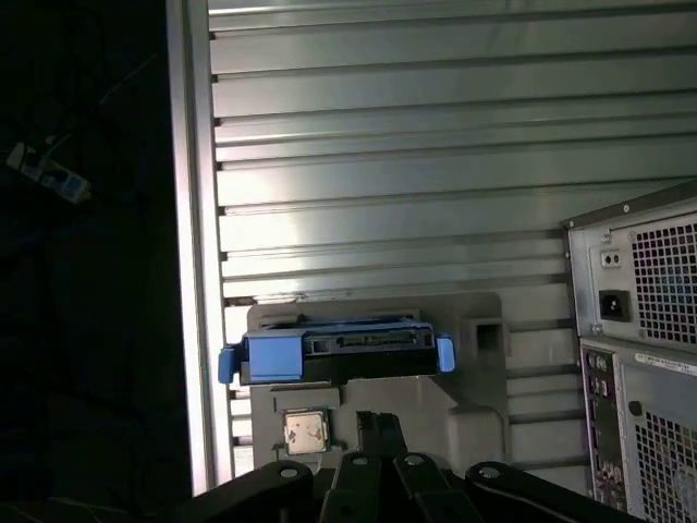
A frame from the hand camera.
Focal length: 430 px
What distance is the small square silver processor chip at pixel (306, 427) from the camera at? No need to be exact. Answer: 348 mm
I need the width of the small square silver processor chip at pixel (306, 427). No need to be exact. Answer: 34 mm
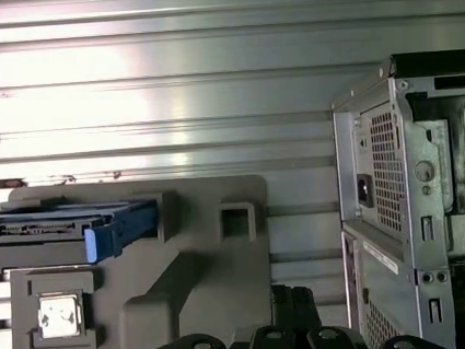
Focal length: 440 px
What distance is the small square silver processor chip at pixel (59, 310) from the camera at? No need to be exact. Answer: 347 mm
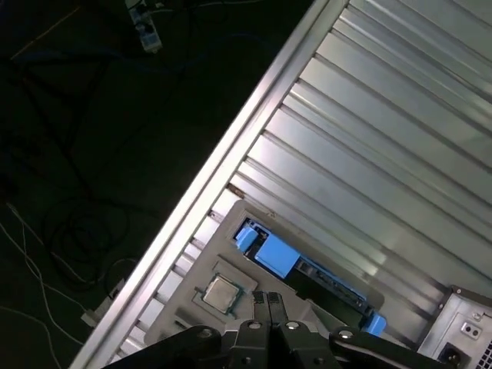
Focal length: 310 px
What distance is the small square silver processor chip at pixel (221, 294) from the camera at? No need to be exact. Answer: 348 mm
